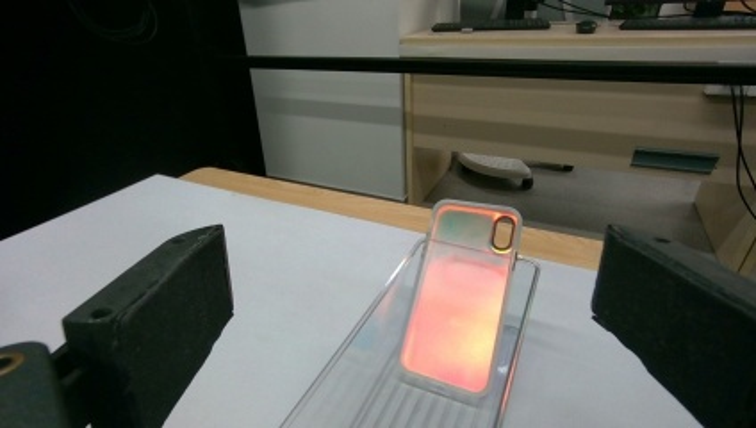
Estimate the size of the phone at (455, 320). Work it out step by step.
Real span ≈ 14.8 cm
Endpoints: (440, 390), (481, 205)
Span in the image = sqrt((481 - 440)^2 + (390 - 205)^2) = 189 px
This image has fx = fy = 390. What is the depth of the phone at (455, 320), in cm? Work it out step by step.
Depth = focal length * real span / span in the image = 390 * 14.8 / 189 = 30.5 cm
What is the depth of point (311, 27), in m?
1.49
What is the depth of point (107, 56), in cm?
126.6
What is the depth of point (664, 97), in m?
1.12
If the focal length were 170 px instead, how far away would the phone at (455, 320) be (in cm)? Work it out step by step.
Depth = focal length * real span / span in the image = 170 * 14.8 / 189 = 13.3 cm
